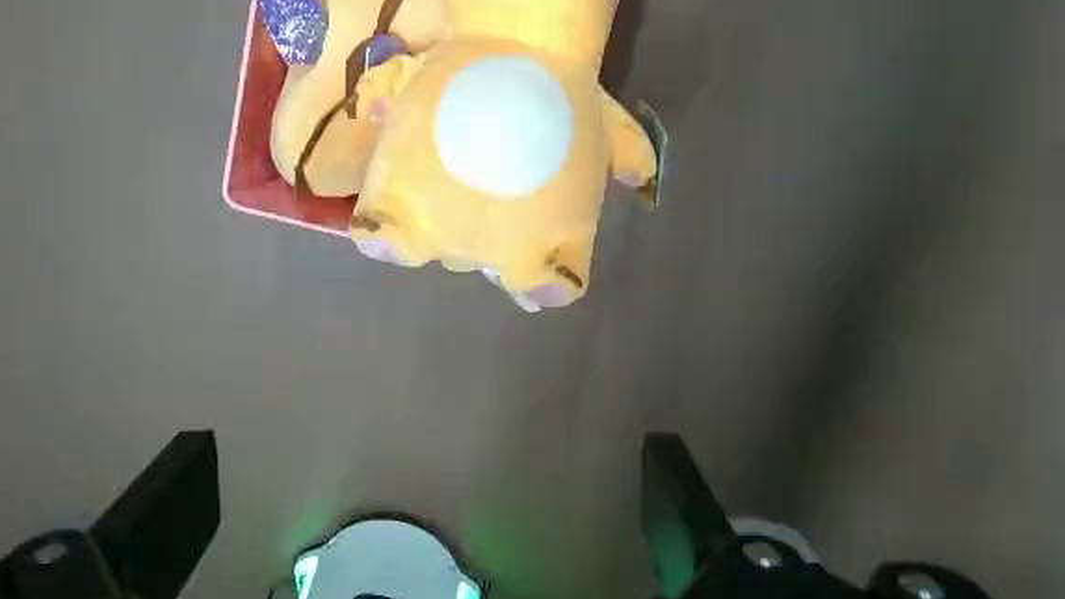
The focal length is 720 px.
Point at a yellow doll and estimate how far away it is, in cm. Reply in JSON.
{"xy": [504, 136], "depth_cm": 39.0}
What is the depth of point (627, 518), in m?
0.697
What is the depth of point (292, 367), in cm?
67.3
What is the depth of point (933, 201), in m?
0.600
